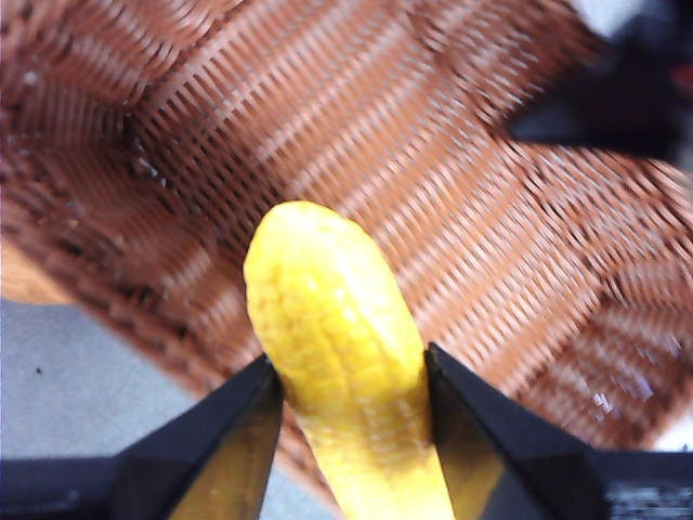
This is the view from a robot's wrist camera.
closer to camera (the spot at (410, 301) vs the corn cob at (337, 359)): the corn cob at (337, 359)
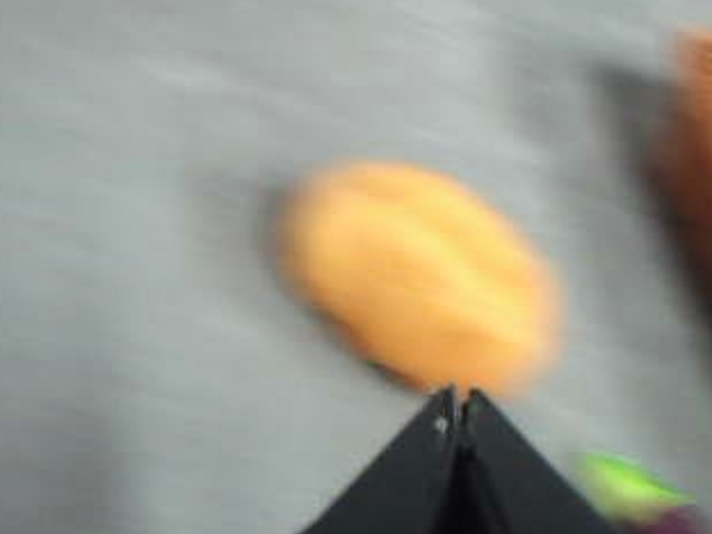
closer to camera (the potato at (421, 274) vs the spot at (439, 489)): the spot at (439, 489)
